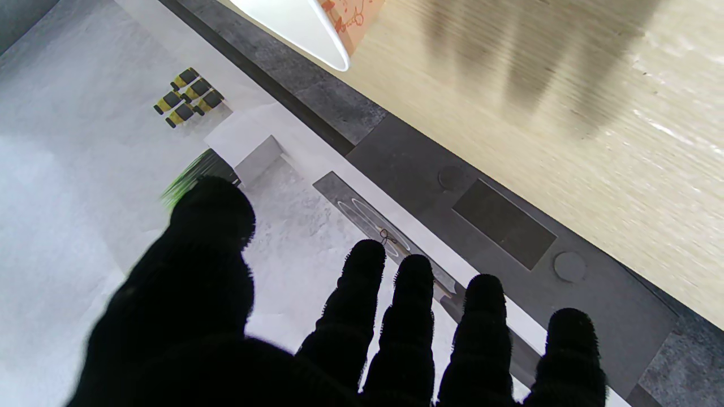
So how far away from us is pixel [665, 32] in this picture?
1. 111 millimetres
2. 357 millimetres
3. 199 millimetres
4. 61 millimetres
1
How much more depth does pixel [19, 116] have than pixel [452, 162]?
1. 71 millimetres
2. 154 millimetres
2
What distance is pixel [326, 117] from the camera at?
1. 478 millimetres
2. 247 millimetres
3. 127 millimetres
1
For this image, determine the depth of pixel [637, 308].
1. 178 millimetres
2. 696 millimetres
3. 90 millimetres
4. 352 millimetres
4
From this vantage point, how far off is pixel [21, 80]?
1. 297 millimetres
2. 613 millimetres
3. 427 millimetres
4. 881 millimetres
2
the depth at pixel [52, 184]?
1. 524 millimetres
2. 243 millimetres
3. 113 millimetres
1
